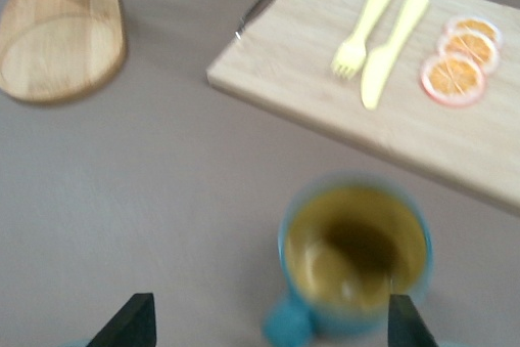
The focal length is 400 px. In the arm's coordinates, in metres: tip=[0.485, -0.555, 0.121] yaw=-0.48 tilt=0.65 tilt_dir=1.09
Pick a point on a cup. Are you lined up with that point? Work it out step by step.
Cup: at (353, 255)
Spot straight below the gripper: (279, 340)
Error right in the image ≈ 0.052 m
Error up in the image ≈ 0.063 m
Image right, in the arm's axes = (cos(yaw), sin(yaw)) = (cos(-0.48), sin(-0.48)) = (0.887, -0.462)
Image up, in the arm's axes = (-sin(yaw), cos(yaw)) = (0.462, 0.887)
Move = error right × image right + error up × image up = 0.052 × (0.887, -0.462) + 0.063 × (0.462, 0.887) = (0.075, 0.032) m
Target = tip + move = (0.485, -0.555) + (0.075, 0.032) = (0.560, -0.523) m
Distance to move = √(0.075² + 0.032²) = 0.082 m
Lined up (within 0.02 m)? 0.082 ≥ 0.02, so no
